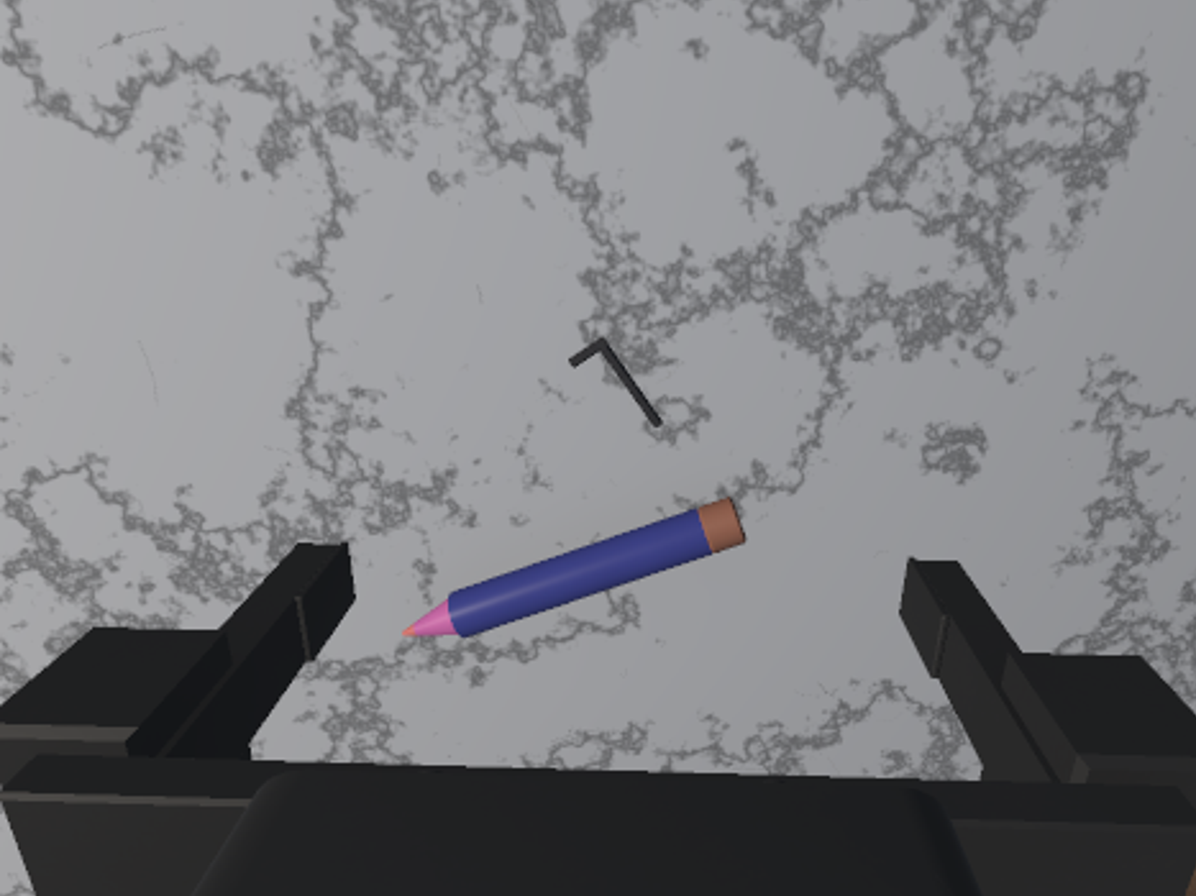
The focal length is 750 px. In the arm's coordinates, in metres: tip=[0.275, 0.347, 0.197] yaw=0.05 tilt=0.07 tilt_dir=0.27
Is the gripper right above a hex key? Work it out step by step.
Hex key: at (621, 372)
Where the gripper would land: (620, 380)
Error right in the image ≈ 0.000 m
Error up in the image ≈ 0.003 m
Image right, in the arm's axes = (cos(yaw), sin(yaw)) = (cos(0.05), sin(0.05)) = (0.999, 0.050)
Image up, in the arm's axes = (-sin(yaw), cos(yaw)) = (-0.050, 0.999)
Move = error right · image right + error up · image up = 0.000 · (0.999, 0.050) + 0.003 · (-0.050, 0.999) = (0.000, 0.003) m
Goal = tip + move = (0.275, 0.347) + (0.000, 0.003) = (0.275, 0.350) m
Length of the move = √(0.000² + 0.003²) = 0.003 m
Lined up (within 0.02 m)? 0.003 < 0.02, so yes
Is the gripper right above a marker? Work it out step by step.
Marker: at (585, 572)
Where the gripper would land: (620, 380)
Error right in the image ≈ -0.011 m
Error up in the image ≈ -0.064 m
Image right, in the arm's axes = (cos(yaw), sin(yaw)) = (cos(0.05), sin(0.05)) = (0.999, 0.050)
Image up, in the arm's axes = (-sin(yaw), cos(yaw)) = (-0.050, 0.999)
Move = error right · image right + error up · image up = -0.011 · (0.999, 0.050) + (-0.064) · (-0.050, 0.999) = (-0.008, -0.064) m
Goal = tip + move = (0.275, 0.347) + (-0.008, -0.064) = (0.267, 0.283) m
Length of the move = √((-0.008)² + (-0.064)²) = 0.064 m
Lined up (within 0.02 m)? 0.064 ≥ 0.02, so no
